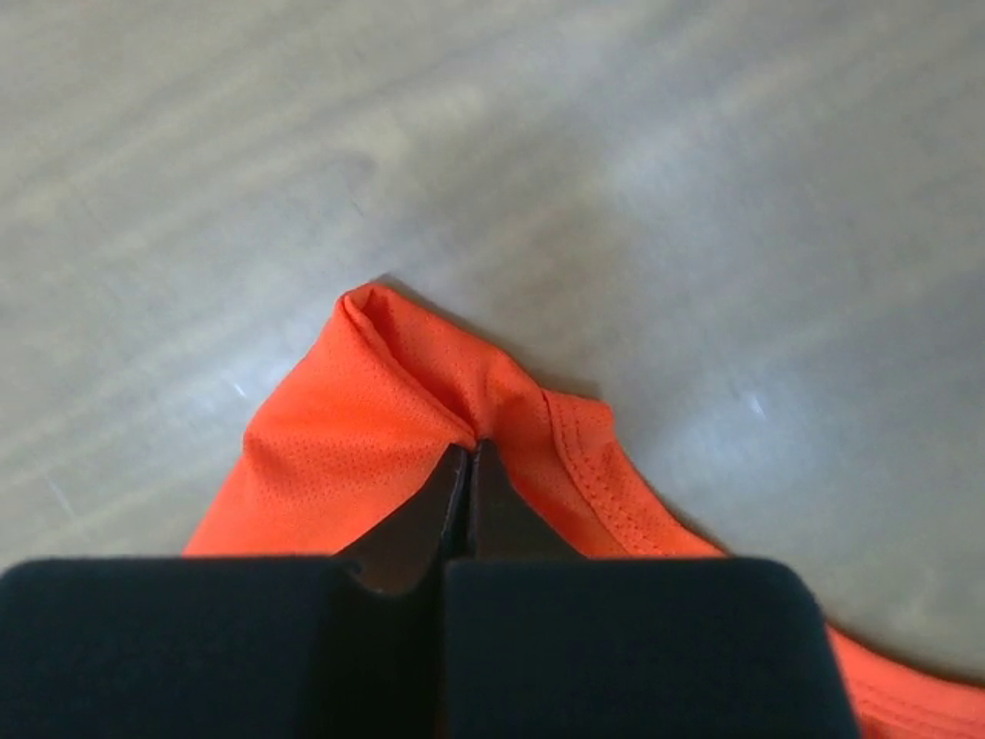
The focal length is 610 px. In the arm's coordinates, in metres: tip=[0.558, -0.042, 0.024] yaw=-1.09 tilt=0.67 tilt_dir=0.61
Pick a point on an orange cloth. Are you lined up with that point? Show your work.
Orange cloth: pixel (394, 384)
Spot straight below the gripper: (475, 446)
Gap right in the image: about -0.017 m
Gap up in the image: about 0.018 m
Image right, in the arm's axes = (cos(yaw), sin(yaw)) = (cos(-1.09), sin(-1.09)) = (0.462, -0.887)
Image up, in the arm's axes = (-sin(yaw), cos(yaw)) = (0.887, 0.462)
Move = gap right * image right + gap up * image up = -0.017 * (0.462, -0.887) + 0.018 * (0.887, 0.462) = (0.008, 0.023) m
New position = tip + move = (0.558, -0.042) + (0.008, 0.023) = (0.566, -0.019) m
Distance to move = sqrt(0.008^2 + 0.023^2) = 0.024 m
Lined up (within 0.02 m)? 0.024 >= 0.02, so no
